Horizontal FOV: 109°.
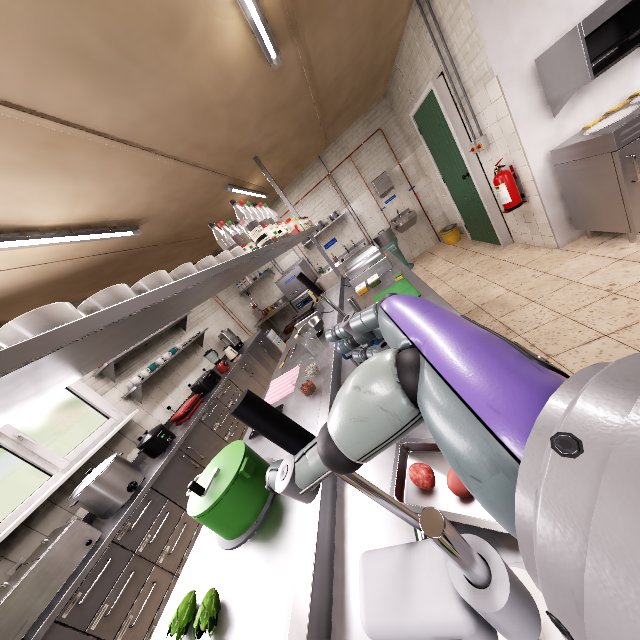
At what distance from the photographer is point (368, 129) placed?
388.8 cm

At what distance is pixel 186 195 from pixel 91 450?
2.504 m

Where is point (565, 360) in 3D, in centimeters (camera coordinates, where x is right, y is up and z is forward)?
(156.7, -25.9, 143.2)

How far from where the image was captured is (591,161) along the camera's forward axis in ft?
5.498

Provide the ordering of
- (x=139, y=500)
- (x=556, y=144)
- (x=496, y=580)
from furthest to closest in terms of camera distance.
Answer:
1. (x=556, y=144)
2. (x=139, y=500)
3. (x=496, y=580)

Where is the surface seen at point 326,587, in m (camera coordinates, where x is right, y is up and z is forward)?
(0.015, -0.618, 0.519)

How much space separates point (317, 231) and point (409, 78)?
2.381m

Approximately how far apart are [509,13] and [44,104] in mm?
2968

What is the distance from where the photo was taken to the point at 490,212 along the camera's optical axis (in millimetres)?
2755

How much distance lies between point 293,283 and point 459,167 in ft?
10.029

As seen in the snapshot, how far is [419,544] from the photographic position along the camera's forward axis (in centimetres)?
25.7

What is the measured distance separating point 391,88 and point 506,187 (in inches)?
103.11

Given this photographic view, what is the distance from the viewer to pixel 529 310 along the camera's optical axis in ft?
6.226

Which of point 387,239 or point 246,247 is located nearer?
point 246,247

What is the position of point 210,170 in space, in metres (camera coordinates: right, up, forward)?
(-1.061, 1.448, 2.174)

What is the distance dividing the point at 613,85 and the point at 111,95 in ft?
11.259

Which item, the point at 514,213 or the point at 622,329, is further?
the point at 514,213

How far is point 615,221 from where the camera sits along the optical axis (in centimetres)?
176.8

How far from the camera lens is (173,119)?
142.8 cm

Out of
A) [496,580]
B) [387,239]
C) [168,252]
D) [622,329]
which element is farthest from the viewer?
[387,239]

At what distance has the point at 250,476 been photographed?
813 mm

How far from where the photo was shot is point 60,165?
3.933 feet

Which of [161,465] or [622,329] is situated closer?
[622,329]
